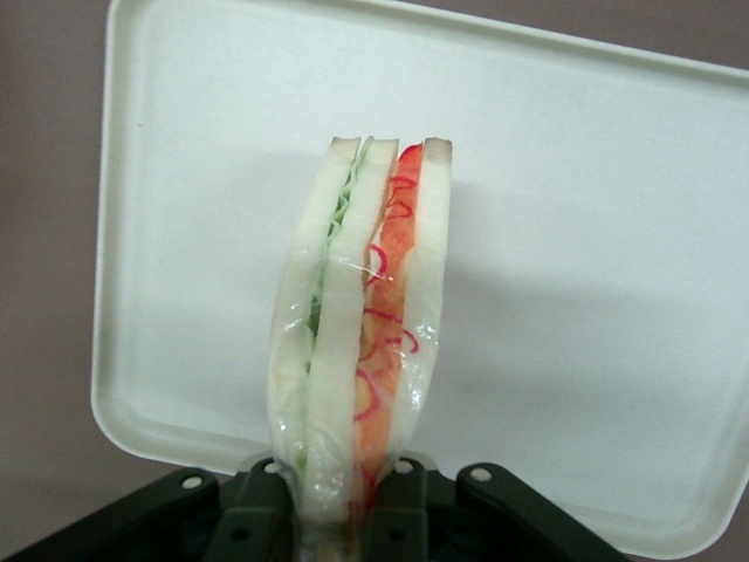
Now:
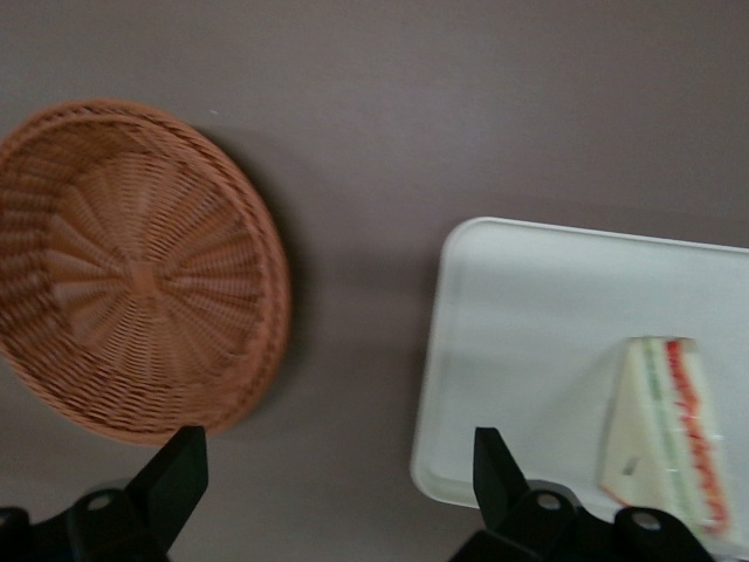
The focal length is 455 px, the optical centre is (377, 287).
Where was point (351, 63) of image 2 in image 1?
out of view
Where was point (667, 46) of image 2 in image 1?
out of view
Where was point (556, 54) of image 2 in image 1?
out of view
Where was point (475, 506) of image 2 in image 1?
[195, 466]
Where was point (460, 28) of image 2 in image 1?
out of view
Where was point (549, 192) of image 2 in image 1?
out of view
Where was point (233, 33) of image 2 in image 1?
out of view
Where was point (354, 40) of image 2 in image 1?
out of view
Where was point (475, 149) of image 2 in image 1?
out of view
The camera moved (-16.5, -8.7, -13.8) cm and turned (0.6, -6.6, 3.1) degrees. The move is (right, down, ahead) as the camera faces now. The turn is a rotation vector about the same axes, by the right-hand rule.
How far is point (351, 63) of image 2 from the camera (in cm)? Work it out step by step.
In image 1: out of view, so can't triangulate
Depth ~ 36.0 cm
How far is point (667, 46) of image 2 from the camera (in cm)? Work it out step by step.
In image 1: out of view, so can't triangulate
Depth ~ 32.6 cm
